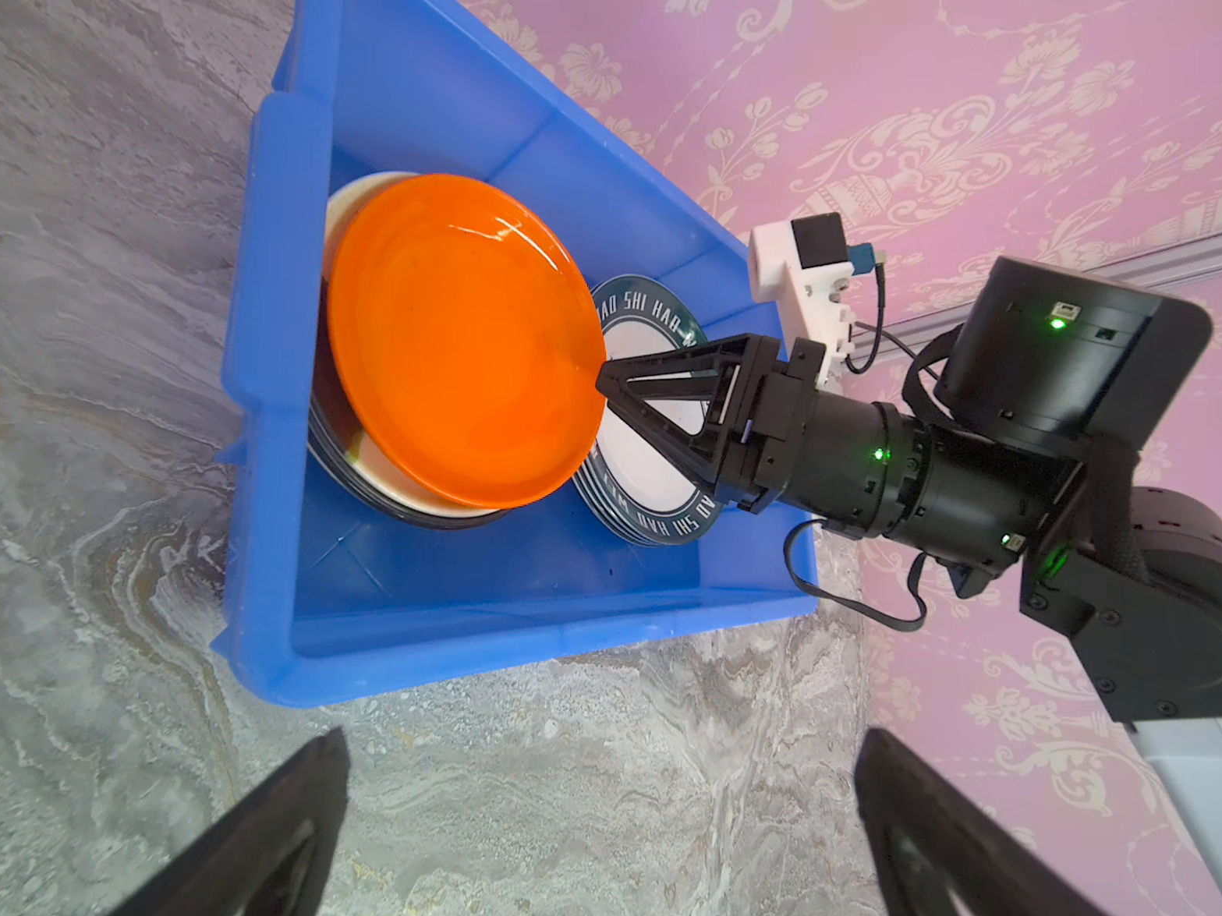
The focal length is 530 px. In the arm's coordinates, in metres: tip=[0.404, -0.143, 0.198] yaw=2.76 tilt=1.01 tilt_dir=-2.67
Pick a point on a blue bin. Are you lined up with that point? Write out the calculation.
Blue bin: pixel (366, 606)
Going straight down, the gripper lands at: (377, 698)
Error right in the picture ≈ 0.035 m, after correcting for the viewing angle (in raw pixels, the point is left of the landing spot)
Error up in the picture ≈ 0.022 m
Picture right, in the arm's axes = (cos(yaw), sin(yaw)) = (cos(2.76), sin(2.76)) = (-0.928, 0.372)
Picture up, in the arm's axes = (-sin(yaw), cos(yaw)) = (-0.372, -0.928)
Move = error right · picture right + error up · picture up = 0.035 · (-0.928, 0.372) + 0.022 · (-0.372, -0.928) = (-0.041, -0.007) m
Goal = tip + move = (0.404, -0.143) + (-0.041, -0.007) = (0.363, -0.150) m
Length of the move = √((-0.041)² + (-0.007)²) = 0.042 m
Lined up (within 0.02 m)? 0.042 ≥ 0.02, so no
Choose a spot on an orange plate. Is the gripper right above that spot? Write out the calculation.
Orange plate: pixel (469, 352)
Going straight down, the gripper lands at: (377, 698)
Error right in the picture ≈ 0.056 m
Error up in the picture ≈ 0.134 m
Picture right, in the arm's axes = (cos(yaw), sin(yaw)) = (cos(2.76), sin(2.76)) = (-0.928, 0.372)
Picture up, in the arm's axes = (-sin(yaw), cos(yaw)) = (-0.372, -0.928)
Move = error right · picture right + error up · picture up = 0.056 · (-0.928, 0.372) + 0.134 · (-0.372, -0.928) = (-0.102, -0.104) m
Goal = tip + move = (0.404, -0.143) + (-0.102, -0.104) = (0.302, -0.247) m
Length of the move = √((-0.102)² + (-0.104)²) = 0.146 m
Lined up (within 0.02 m)? 0.146 ≥ 0.02, so no
